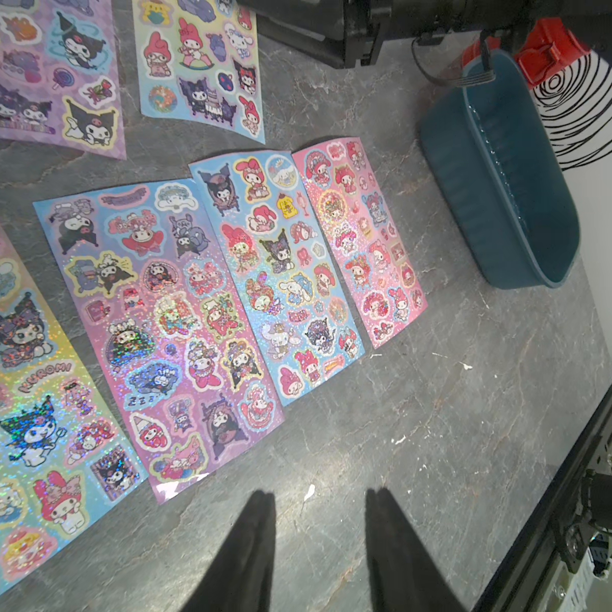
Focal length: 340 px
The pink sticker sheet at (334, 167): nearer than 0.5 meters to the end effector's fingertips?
Yes
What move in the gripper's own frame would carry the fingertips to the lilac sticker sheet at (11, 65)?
In the end effector's own frame, reaching the lilac sticker sheet at (11, 65) takes a move of 0.164 meters to the left, 0.115 meters up and 0.157 meters forward.
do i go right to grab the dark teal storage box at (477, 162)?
Yes
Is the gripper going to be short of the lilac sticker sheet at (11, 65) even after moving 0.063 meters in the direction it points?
Yes
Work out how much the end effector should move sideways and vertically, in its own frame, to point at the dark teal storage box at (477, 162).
Go 0.157 meters to the right and 0.057 meters up.
